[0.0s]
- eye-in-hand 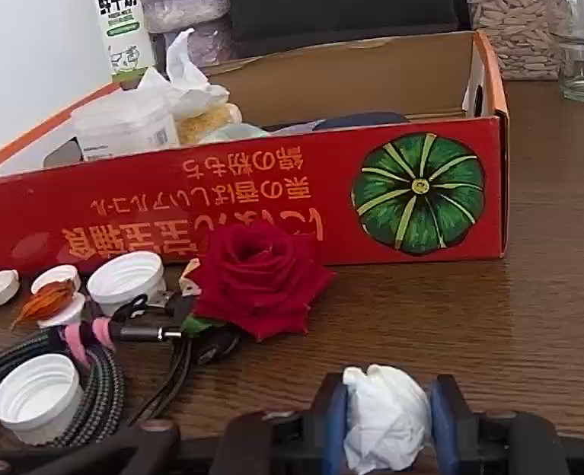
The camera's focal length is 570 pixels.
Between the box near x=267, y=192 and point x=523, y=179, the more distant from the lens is point x=523, y=179.
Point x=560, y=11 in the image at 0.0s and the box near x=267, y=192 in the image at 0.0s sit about 14.6 in from each other.
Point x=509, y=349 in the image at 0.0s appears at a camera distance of 7.9 in.
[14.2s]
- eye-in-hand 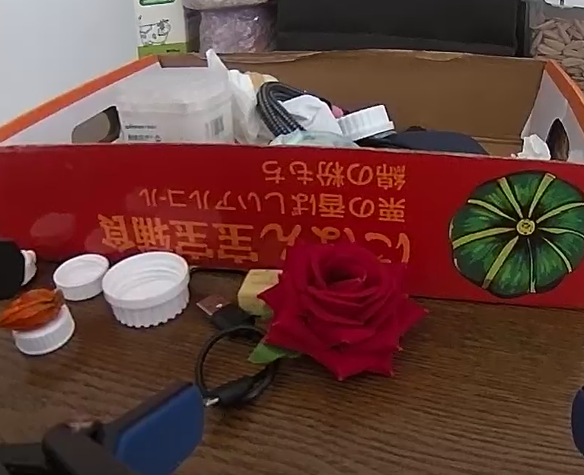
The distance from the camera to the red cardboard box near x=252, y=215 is 9.8 in.
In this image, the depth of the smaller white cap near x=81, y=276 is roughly 10.7 in.
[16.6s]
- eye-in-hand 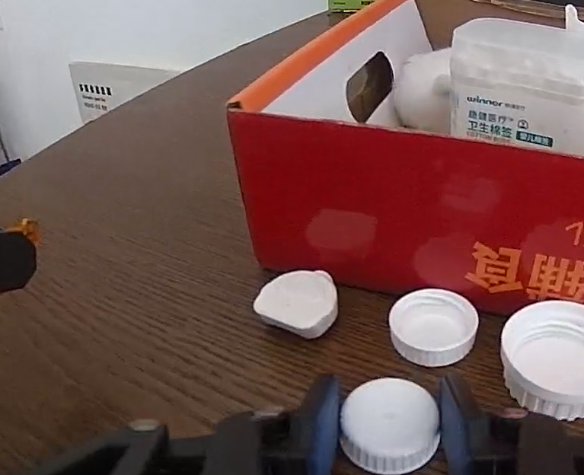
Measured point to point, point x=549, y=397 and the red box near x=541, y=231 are 2.0 in apart.
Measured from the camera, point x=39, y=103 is 53.7 in away.
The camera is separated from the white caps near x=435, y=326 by 7.3 in.
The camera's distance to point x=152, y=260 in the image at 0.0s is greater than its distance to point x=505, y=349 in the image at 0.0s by 3.5 in.
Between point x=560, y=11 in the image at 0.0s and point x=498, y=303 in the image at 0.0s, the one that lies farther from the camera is point x=560, y=11 in the image at 0.0s.
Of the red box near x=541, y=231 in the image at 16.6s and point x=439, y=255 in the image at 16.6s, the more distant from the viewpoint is point x=439, y=255 in the image at 16.6s.
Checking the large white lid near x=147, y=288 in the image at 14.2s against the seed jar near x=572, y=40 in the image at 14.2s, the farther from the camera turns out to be the seed jar.
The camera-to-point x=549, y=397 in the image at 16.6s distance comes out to 5.9 in.
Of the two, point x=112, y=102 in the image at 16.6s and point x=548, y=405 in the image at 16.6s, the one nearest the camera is point x=548, y=405 in the image at 16.6s.
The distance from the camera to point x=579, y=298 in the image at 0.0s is 8.5 in.
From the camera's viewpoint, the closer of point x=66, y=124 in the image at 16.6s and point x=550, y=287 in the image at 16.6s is point x=550, y=287 in the image at 16.6s.
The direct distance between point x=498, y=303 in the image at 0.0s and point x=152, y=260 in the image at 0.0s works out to 6.8 in.
